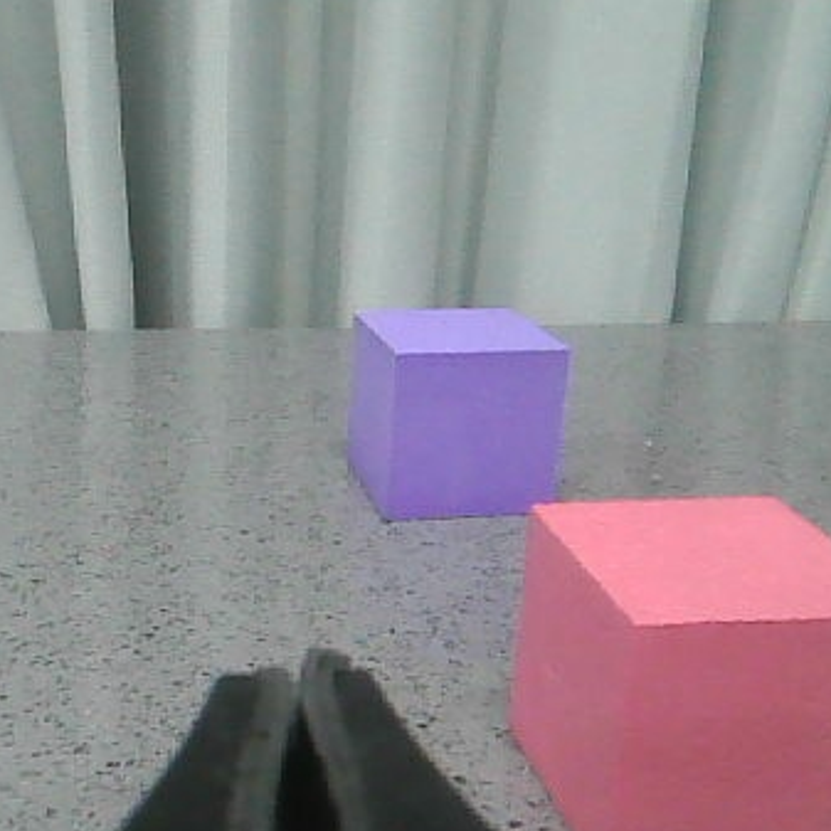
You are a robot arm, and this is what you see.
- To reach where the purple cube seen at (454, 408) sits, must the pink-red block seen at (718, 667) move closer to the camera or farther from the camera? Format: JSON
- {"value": "farther"}
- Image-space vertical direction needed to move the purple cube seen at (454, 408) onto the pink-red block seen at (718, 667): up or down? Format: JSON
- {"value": "down"}
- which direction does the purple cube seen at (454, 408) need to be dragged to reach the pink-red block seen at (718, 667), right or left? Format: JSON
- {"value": "right"}
